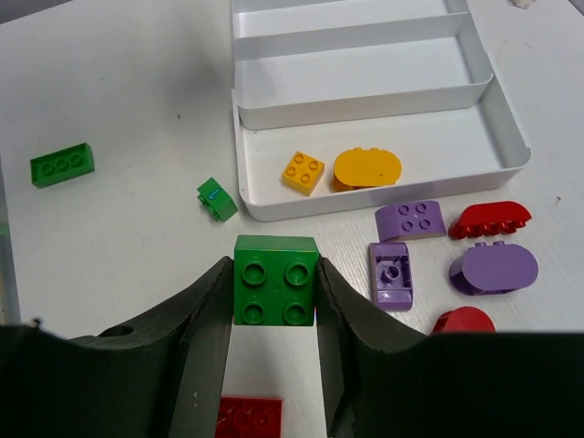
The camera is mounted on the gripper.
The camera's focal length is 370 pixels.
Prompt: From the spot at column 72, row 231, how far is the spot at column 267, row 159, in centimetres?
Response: 21.7

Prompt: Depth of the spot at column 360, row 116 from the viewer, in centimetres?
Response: 39.4

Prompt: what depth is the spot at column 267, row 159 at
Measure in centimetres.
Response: 38.9

